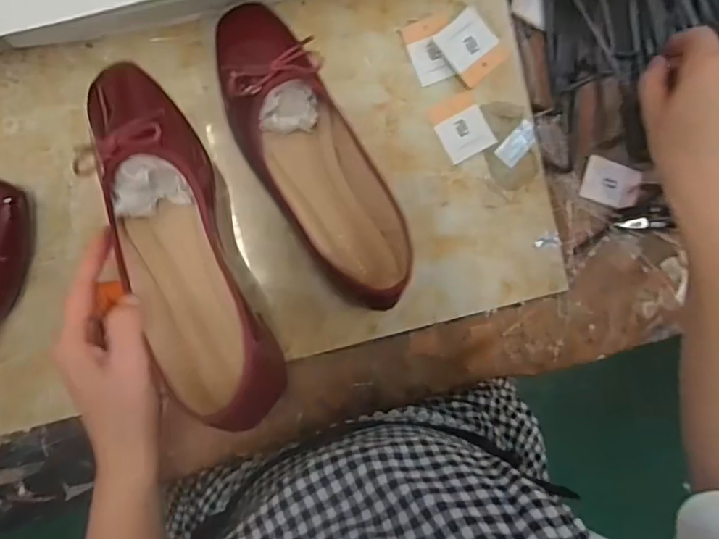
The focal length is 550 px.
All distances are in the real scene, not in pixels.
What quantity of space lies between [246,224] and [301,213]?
46mm

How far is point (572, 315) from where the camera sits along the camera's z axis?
491 millimetres

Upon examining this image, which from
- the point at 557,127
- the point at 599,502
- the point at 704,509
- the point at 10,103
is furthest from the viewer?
the point at 599,502

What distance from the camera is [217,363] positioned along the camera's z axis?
36.7 centimetres

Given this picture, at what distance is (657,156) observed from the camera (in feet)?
1.336

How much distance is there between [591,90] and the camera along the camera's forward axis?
0.491 metres

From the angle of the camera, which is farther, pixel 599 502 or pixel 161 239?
pixel 599 502

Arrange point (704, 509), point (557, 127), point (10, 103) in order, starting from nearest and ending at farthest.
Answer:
point (704, 509) → point (10, 103) → point (557, 127)

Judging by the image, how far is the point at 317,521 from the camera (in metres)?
0.329

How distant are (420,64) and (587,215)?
192mm

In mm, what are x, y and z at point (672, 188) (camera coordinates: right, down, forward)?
(216, -56, 400)

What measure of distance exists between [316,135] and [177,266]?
15.1cm

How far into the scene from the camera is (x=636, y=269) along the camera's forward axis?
50.4 centimetres

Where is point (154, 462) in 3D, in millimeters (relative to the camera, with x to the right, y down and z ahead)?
(-133, 125, 347)

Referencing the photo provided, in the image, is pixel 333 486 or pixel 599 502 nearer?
pixel 333 486

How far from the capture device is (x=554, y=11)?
0.479 metres

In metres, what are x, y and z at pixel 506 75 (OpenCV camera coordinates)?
(0.122, -0.162, 0.470)

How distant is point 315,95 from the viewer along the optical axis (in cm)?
41.7

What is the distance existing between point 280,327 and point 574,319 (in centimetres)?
25.4

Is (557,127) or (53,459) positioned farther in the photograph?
(557,127)

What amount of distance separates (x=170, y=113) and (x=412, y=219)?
21.1 cm

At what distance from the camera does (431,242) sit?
466 millimetres

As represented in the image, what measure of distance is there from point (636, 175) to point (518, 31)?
0.162 m
